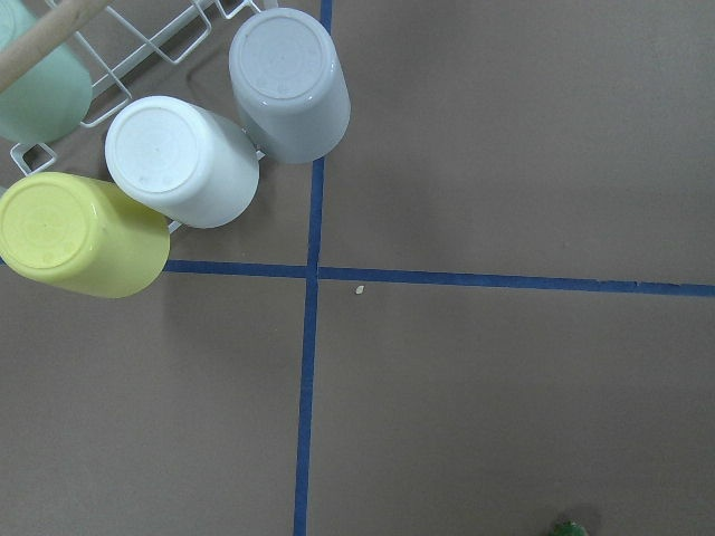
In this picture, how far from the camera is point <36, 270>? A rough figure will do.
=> It's 26 cm away.
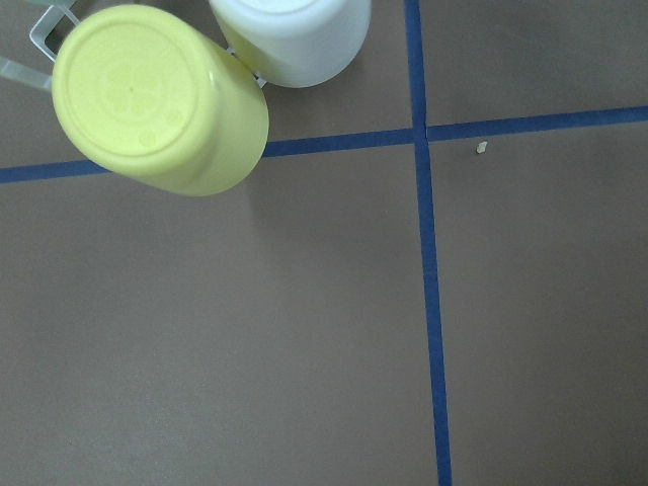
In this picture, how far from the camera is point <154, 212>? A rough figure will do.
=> It's 32 cm away.
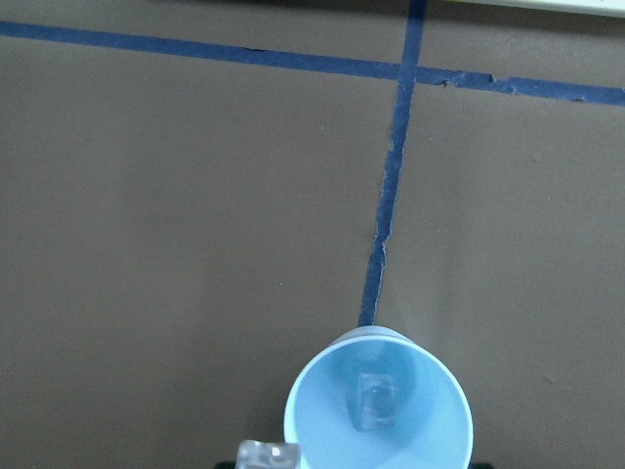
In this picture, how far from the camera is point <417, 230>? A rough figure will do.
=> It's 26 cm away.
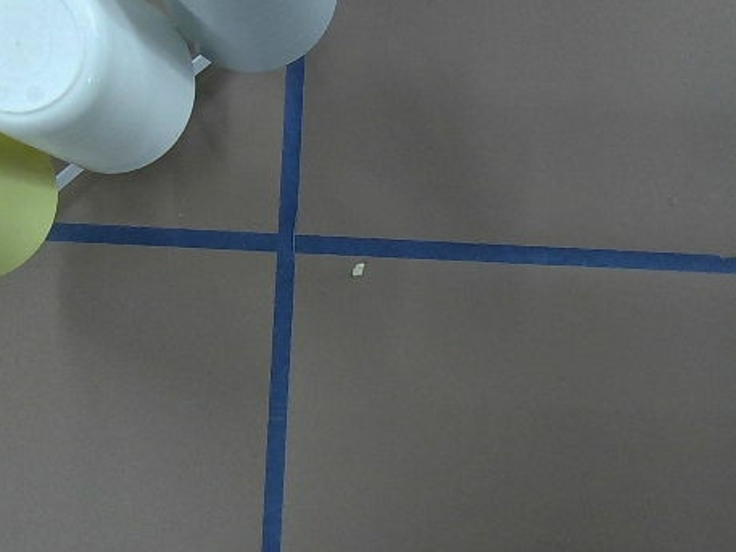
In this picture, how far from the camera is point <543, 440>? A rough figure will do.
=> It's 39 cm away.
